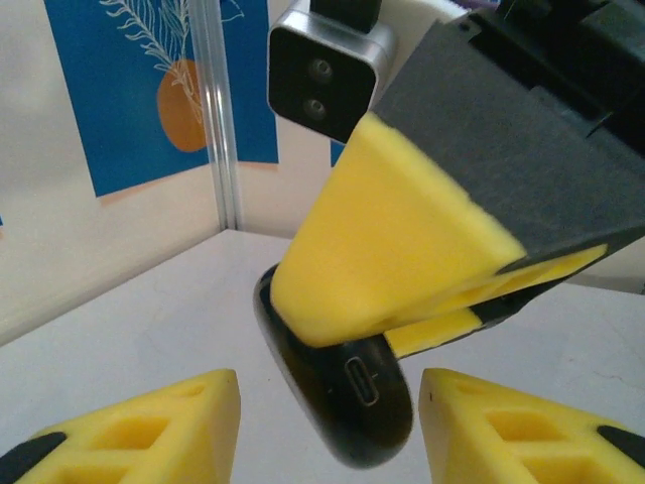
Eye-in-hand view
depth of point <77, 445>: 62 mm.
point <58, 442> depth: 62 mm.
point <369, 36> depth value: 129 mm.
point <369, 36> distance from point <58, 442>: 132 mm.
point <509, 80>/point <247, 300> closer to camera: Point <509, 80>.
point <496, 404> depth: 71 mm.
direct distance point <247, 300>–point <77, 445>: 487 mm.
point <579, 109> camera distance: 84 mm.
